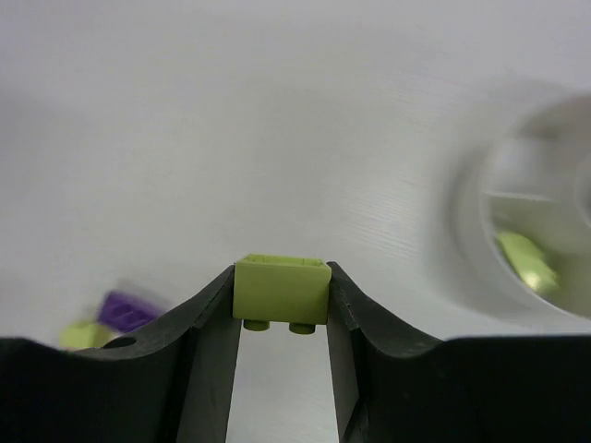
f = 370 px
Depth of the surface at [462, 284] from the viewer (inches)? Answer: About 12.4 inches from the camera.
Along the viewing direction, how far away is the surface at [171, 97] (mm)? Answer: Maybe 371 millimetres.
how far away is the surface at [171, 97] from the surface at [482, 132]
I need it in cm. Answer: That's roughly 30.2 centimetres.
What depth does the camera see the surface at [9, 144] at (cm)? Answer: The surface at [9, 144] sits about 39.3 centimetres away.
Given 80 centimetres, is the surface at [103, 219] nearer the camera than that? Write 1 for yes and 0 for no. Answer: 1
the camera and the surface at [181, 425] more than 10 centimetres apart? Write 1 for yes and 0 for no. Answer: 0
